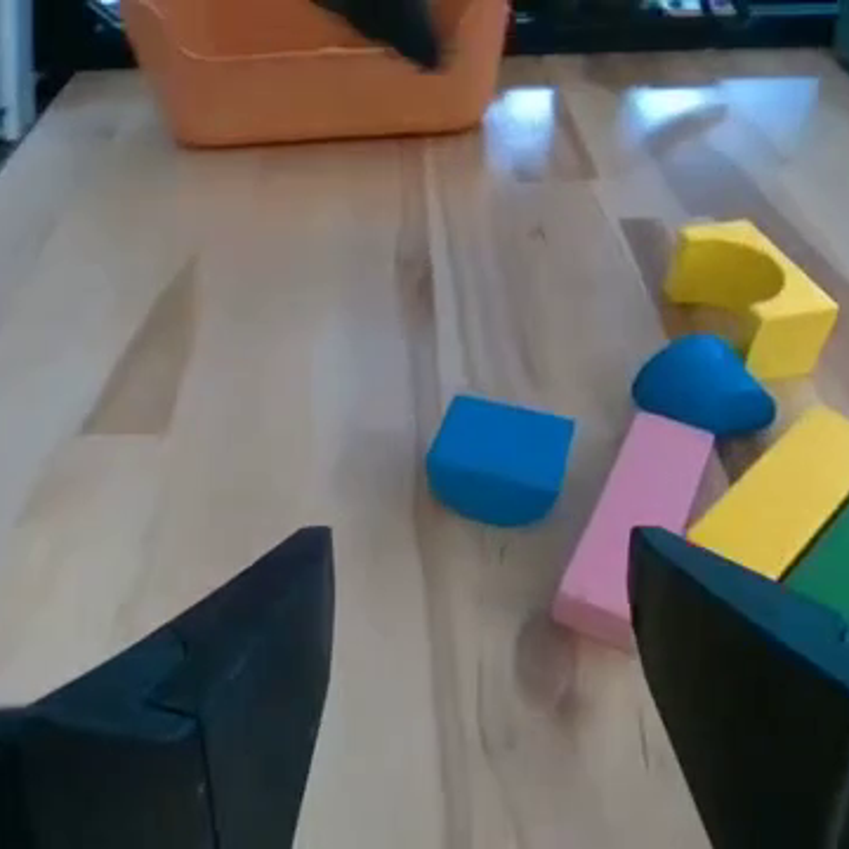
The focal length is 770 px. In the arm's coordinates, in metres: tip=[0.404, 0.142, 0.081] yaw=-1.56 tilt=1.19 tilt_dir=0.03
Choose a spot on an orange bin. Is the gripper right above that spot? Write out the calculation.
Orange bin: pixel (317, 69)
Spot straight below the gripper: (480, 808)
Offset right in the picture ≈ -0.061 m
Offset up in the picture ≈ 0.335 m
Picture right, in the arm's axes = (cos(yaw), sin(yaw)) = (cos(-1.56), sin(-1.56)) = (0.011, -1.000)
Picture up, in the arm's axes = (-sin(yaw), cos(yaw)) = (1.000, 0.011)
Move = offset right × picture right + offset up × picture up = -0.061 × (0.011, -1.000) + 0.335 × (1.000, 0.011) = (0.334, 0.065) m
Target = tip + move = (0.404, 0.142) + (0.334, 0.065) = (0.738, 0.207) m
Length of the move = √(0.334² + 0.065²) = 0.340 m
Lined up (within 0.02 m)? 0.340 ≥ 0.02, so no
